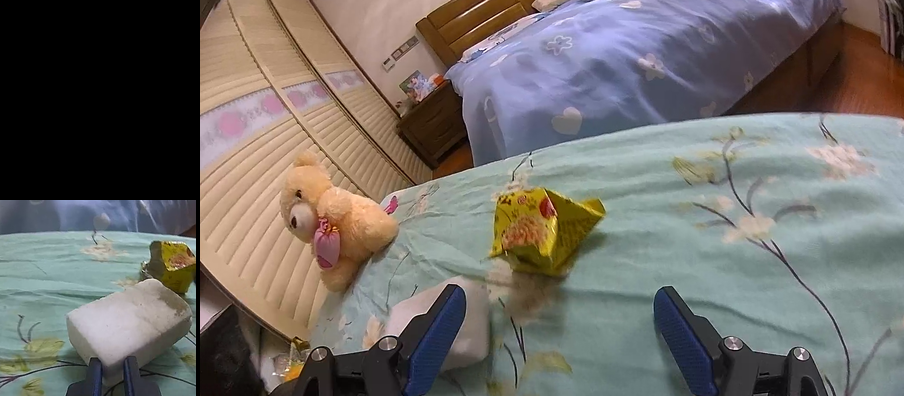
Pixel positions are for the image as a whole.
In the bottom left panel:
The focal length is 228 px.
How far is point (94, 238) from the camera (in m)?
0.307
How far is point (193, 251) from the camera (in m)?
0.308
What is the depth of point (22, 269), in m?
0.246
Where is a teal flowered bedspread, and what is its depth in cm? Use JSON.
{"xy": [2, 292], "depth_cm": 21.8}
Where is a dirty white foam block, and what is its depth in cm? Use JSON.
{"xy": [131, 322], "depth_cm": 14.5}
